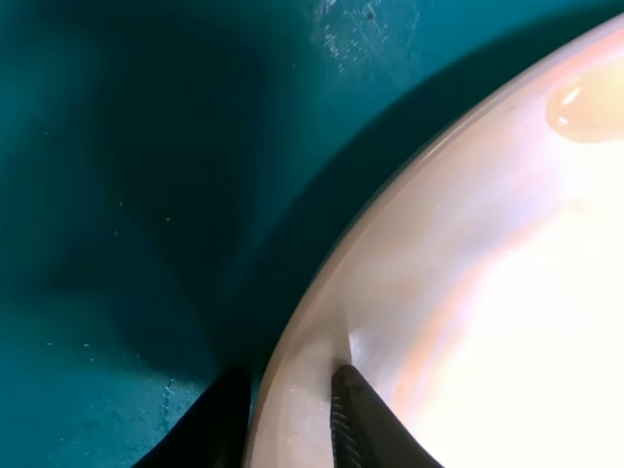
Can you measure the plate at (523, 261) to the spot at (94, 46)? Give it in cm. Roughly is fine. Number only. 10
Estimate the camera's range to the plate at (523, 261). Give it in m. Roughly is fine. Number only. 0.10
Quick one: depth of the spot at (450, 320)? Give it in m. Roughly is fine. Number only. 0.10
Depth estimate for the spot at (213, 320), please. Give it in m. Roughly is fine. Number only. 0.09
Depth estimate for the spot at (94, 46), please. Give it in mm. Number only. 68
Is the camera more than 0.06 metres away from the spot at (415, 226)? Yes.
